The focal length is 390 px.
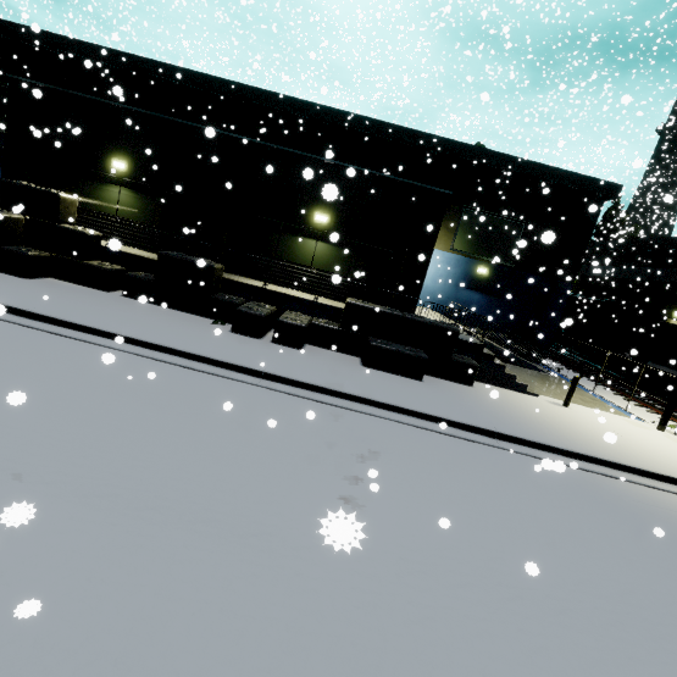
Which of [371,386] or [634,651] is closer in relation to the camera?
[634,651]

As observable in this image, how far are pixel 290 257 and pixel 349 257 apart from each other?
235 cm

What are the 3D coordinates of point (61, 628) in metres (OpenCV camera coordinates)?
(-2.27, 2.37, 3.21)

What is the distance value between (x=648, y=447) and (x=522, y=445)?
5.26m

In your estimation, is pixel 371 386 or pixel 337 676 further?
pixel 371 386

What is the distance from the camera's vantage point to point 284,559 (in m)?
4.51

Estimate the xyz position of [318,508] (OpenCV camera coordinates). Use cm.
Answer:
(-28, 240, 555)

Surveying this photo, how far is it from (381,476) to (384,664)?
3.24 m

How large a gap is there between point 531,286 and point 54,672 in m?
25.4

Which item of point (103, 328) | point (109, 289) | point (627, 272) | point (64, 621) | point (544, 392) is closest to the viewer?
point (64, 621)

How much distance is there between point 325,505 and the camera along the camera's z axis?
5.63 m

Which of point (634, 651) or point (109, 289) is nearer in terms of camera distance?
point (634, 651)

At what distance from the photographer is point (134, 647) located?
3214mm

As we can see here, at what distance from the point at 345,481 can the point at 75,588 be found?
12.4ft

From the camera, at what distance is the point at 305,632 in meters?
3.73

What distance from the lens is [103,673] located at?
117 inches

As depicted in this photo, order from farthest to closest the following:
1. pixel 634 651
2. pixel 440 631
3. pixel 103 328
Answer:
pixel 103 328, pixel 634 651, pixel 440 631

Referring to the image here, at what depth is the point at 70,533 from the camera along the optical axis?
4.09 metres

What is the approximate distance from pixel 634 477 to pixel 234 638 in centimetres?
1031

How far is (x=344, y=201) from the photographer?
590 inches

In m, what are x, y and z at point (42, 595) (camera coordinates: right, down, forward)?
(-2.59, 2.24, 3.42)

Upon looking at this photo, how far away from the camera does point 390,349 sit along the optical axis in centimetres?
1234

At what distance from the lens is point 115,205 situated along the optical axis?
15.4 m
